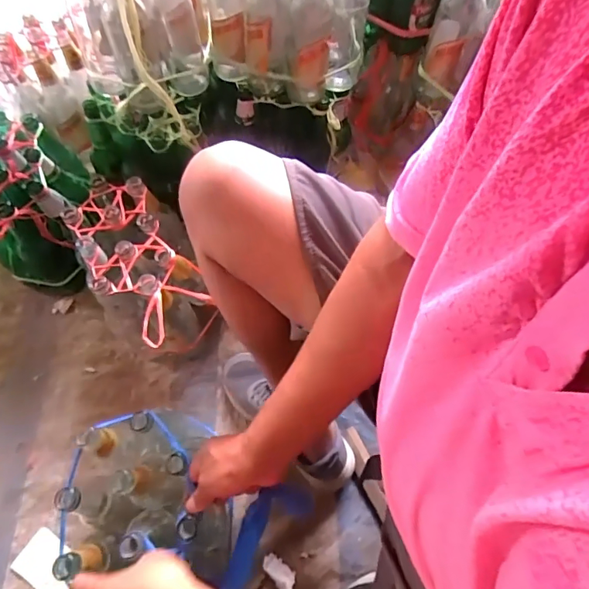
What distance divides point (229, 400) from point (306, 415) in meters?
0.392

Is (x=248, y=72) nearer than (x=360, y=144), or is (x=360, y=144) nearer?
(x=248, y=72)

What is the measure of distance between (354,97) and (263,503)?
0.807 meters

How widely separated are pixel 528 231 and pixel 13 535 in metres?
0.889

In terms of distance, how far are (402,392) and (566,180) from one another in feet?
0.579

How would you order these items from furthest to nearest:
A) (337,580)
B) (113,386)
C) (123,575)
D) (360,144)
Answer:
(360,144)
(113,386)
(337,580)
(123,575)

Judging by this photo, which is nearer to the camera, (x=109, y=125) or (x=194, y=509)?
(x=194, y=509)

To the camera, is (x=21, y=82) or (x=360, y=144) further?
(x=360, y=144)

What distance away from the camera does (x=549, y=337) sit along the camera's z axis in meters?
0.218

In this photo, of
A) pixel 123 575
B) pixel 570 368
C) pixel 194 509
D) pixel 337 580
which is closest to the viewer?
pixel 570 368

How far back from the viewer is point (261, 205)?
0.471 m

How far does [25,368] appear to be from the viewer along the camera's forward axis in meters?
0.882

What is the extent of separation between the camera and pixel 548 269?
8.06 inches

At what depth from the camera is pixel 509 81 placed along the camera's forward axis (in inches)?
9.01

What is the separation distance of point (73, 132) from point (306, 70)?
54.4cm

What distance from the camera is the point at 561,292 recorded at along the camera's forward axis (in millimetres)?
208

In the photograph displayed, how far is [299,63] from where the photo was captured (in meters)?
0.719

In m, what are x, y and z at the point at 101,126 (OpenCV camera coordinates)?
(-0.340, -0.296, 0.802)

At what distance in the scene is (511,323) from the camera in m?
0.237

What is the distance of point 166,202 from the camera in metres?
0.851

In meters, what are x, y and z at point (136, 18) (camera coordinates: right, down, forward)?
(-0.234, -0.410, 0.672)

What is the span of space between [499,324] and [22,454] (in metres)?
0.844

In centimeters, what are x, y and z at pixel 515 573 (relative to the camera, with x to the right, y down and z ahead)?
(10.4, 13.2, 23.3)
